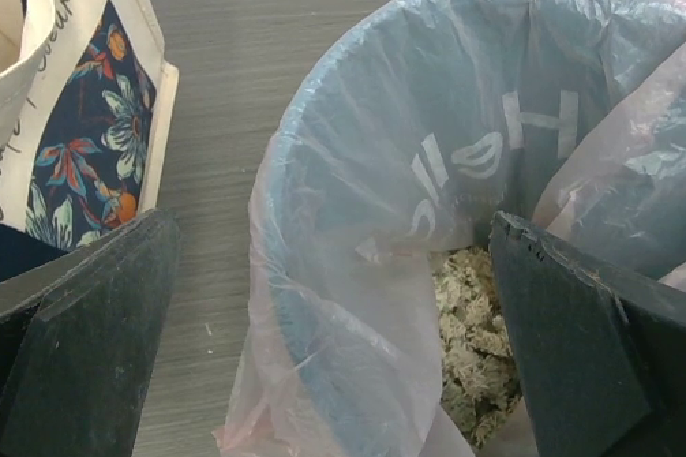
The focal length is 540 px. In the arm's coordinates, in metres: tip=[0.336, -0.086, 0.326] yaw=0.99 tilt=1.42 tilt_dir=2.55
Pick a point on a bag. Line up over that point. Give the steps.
Bag: at (40, 116)
Where the gripper would land: (326, 290)
Error right in the image ≈ -0.174 m
Error up in the image ≈ 0.131 m
Image right, in the arm's axes = (cos(yaw), sin(yaw)) = (cos(0.99), sin(0.99)) = (0.549, 0.836)
Image up, in the arm's axes = (-sin(yaw), cos(yaw)) = (-0.836, 0.549)
Move = error right × image right + error up × image up = -0.174 × (0.549, 0.836) + 0.131 × (-0.836, 0.549) = (-0.205, -0.074) m
New position = tip + move = (0.336, -0.086) + (-0.205, -0.074) = (0.131, -0.160) m
Length of the move = √((-0.205)² + (-0.074)²) = 0.218 m
Lined up already (within 0.02 m)? 0.218 ≥ 0.02, so no
